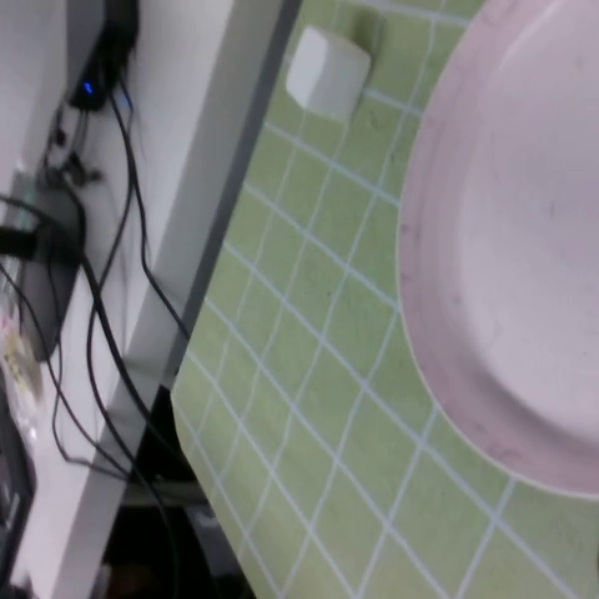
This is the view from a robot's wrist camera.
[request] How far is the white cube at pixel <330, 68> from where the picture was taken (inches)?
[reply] 14.3 in
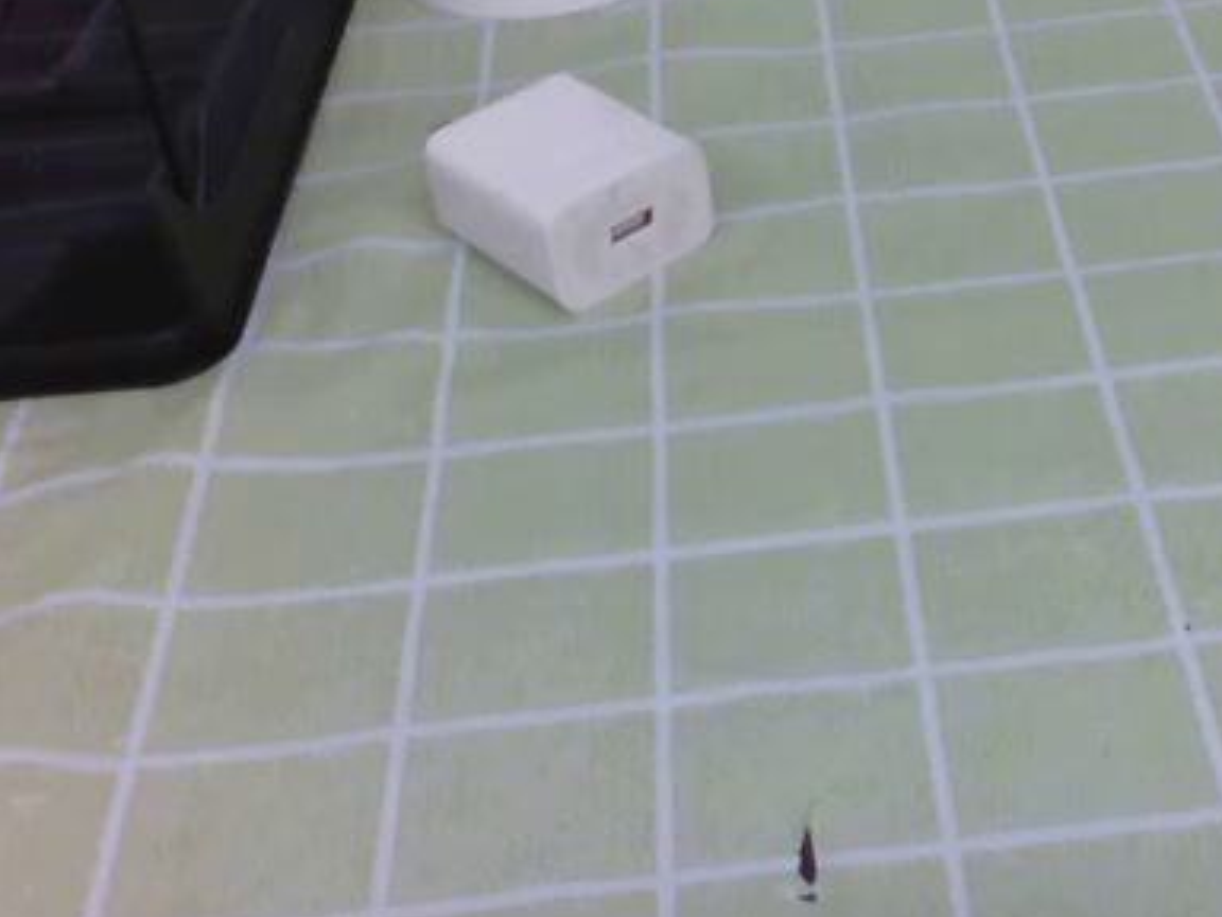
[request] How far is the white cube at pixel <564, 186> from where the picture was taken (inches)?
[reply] 16.9 in
